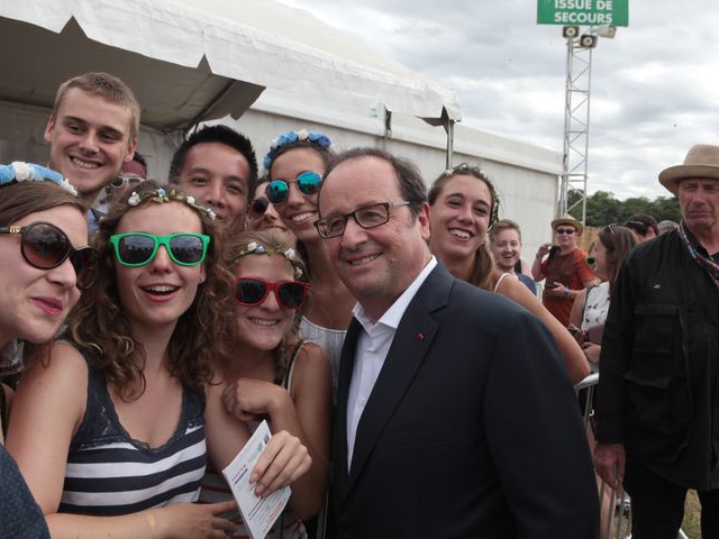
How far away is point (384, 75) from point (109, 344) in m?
3.87

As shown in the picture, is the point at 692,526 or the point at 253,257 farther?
the point at 692,526

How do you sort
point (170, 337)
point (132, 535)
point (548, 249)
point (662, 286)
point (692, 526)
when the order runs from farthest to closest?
point (548, 249) → point (692, 526) → point (662, 286) → point (170, 337) → point (132, 535)

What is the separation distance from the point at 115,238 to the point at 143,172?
105 inches

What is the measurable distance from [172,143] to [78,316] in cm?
462

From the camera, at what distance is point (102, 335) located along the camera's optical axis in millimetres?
1791

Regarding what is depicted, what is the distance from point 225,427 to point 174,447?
0.25 meters

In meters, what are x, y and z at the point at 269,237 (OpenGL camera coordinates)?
(-0.38, 0.13, -2.41)

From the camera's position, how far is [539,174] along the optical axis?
15.7 metres

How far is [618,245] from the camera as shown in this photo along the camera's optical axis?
565 centimetres

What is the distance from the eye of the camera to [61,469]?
4.91ft

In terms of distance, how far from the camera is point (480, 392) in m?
1.68

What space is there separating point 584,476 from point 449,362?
48 cm

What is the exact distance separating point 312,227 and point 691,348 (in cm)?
242

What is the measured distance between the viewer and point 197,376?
1995 millimetres

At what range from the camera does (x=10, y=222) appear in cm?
151

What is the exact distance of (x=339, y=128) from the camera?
8.90 metres

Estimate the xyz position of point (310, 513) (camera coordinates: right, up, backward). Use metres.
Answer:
(-0.18, -0.88, -2.09)

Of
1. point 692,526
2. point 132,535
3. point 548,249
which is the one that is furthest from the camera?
point 548,249

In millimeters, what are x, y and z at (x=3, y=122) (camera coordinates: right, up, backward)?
(-3088, 1273, -5007)

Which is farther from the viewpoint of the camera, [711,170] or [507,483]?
[711,170]

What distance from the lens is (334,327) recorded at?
2719 millimetres

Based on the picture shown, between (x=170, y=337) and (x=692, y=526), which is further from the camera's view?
(x=692, y=526)
